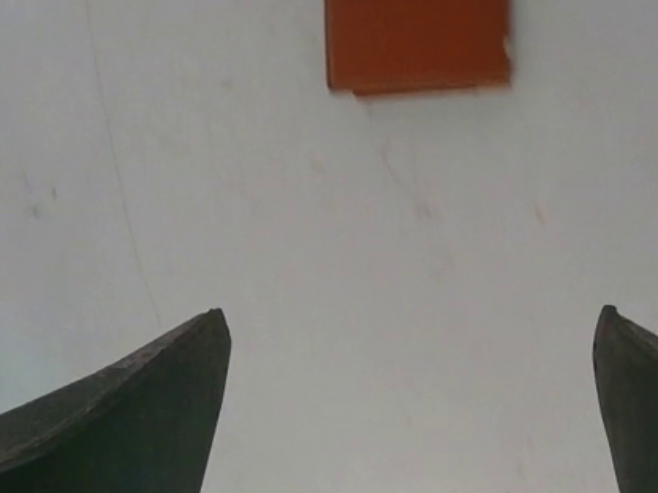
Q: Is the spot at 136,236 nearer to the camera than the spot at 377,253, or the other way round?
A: the spot at 377,253
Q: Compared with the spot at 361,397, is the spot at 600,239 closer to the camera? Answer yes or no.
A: yes
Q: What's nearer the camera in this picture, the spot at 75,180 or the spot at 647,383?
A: the spot at 647,383
